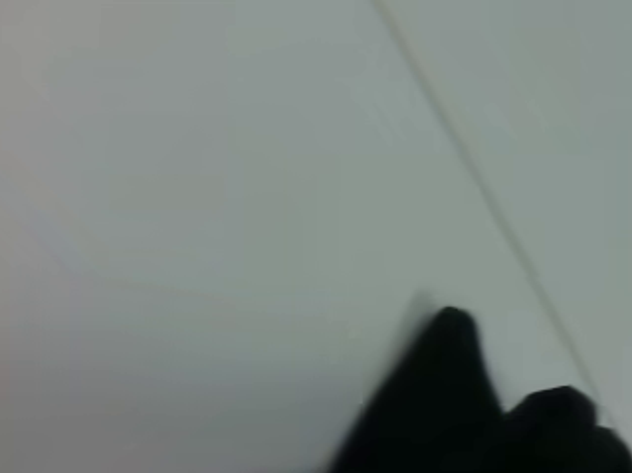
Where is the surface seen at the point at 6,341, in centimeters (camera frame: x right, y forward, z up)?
(-5.5, 21.8, -1.9)

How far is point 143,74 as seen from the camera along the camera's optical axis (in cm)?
27.9

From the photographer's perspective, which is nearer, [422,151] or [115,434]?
[115,434]

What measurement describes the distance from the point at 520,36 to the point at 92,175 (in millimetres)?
285

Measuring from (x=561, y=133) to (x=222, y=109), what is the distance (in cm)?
23.7

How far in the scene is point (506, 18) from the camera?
0.49 meters

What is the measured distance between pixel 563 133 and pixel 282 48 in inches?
8.00

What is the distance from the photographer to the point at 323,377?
0.30 metres

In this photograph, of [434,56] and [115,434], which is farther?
[434,56]

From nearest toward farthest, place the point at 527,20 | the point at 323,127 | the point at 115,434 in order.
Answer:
the point at 115,434 → the point at 323,127 → the point at 527,20

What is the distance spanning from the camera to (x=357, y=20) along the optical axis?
37.9cm

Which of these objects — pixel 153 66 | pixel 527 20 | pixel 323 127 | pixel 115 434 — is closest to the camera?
pixel 115 434

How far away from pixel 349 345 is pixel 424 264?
59 mm

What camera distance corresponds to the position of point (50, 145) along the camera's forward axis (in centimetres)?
24.5

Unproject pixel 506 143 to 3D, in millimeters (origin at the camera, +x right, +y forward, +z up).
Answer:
(71, 446, 35)

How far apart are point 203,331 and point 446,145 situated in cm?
16.3

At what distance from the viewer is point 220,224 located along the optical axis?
0.28m

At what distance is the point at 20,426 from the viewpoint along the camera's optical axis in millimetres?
215

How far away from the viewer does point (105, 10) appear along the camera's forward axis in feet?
0.90

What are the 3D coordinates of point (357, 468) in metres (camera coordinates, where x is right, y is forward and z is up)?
(0.010, 0.287, -0.055)

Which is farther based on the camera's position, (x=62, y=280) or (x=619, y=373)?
(x=619, y=373)

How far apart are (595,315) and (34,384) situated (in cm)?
29.1

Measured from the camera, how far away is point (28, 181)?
23.7 cm
